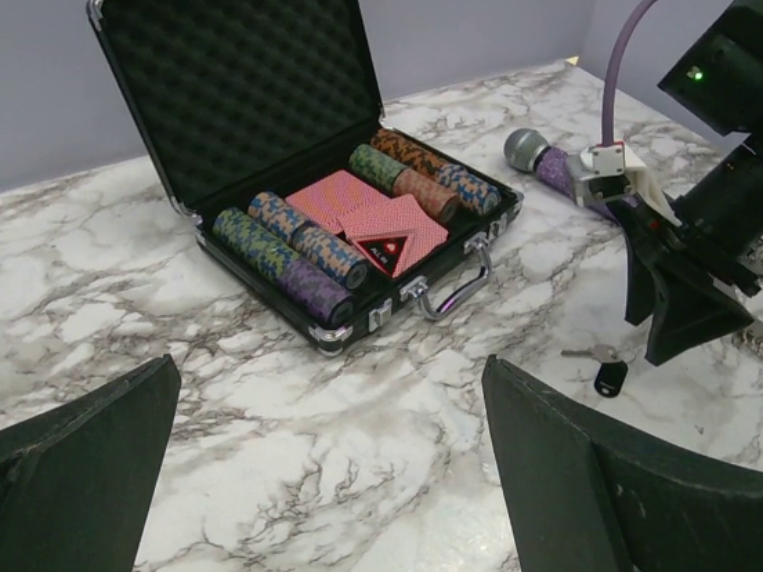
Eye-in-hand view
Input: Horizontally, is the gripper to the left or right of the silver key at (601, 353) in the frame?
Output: Left
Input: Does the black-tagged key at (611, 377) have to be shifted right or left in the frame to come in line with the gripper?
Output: Left
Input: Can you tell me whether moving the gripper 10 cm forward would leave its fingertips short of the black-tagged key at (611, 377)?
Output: Yes
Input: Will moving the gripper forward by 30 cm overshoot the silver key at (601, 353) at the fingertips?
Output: Yes
